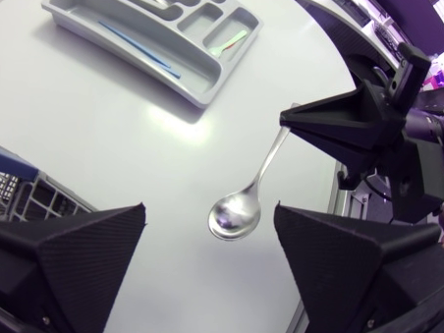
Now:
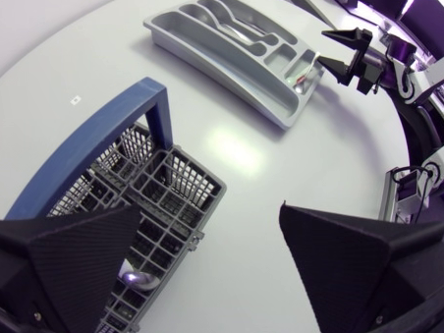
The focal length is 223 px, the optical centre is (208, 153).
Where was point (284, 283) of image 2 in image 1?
[218, 285]
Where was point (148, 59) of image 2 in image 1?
[52, 46]
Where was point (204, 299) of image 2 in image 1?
[133, 311]
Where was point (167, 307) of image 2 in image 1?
hidden
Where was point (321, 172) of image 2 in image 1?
[254, 152]
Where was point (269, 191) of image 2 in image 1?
[188, 184]
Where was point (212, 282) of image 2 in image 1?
[137, 293]
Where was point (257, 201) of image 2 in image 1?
[174, 199]
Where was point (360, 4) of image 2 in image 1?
out of view
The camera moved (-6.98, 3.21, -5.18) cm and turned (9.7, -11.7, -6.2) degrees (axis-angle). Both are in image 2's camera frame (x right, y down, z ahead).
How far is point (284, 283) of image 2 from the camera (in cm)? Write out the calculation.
Same point in image 1: (218, 285)
Lens distortion: too large to triangulate
Depth ≈ 27.6 cm
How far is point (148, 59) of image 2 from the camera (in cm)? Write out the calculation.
Same point in image 1: (52, 46)
Lens distortion: too large to triangulate
Depth ≈ 41.4 cm
